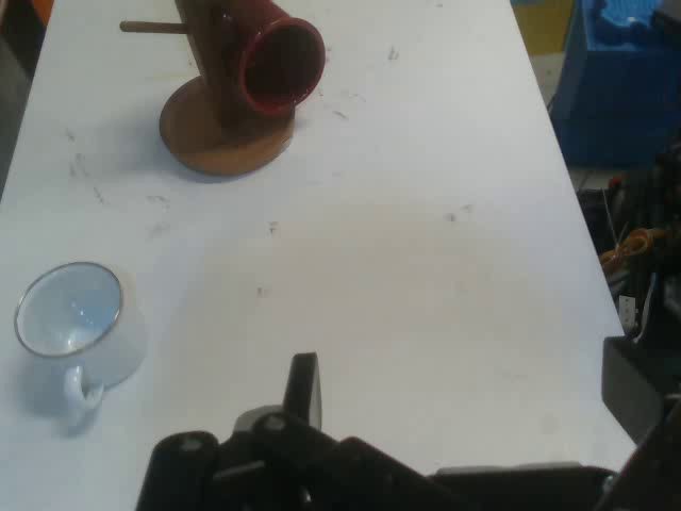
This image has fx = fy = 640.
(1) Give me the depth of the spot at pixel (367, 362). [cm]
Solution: about 58.2 centimeters
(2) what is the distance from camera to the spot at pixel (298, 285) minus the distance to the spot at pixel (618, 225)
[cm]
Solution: about -39.8 centimeters
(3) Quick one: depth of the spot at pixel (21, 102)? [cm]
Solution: about 127.8 centimeters
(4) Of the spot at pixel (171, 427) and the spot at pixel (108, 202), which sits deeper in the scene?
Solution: the spot at pixel (108, 202)
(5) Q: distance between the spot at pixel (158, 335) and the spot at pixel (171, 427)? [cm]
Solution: about 9.1 centimeters
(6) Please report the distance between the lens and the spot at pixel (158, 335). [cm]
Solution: about 60.8 centimeters
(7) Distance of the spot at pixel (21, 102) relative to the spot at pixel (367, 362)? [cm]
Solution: about 103.3 centimeters
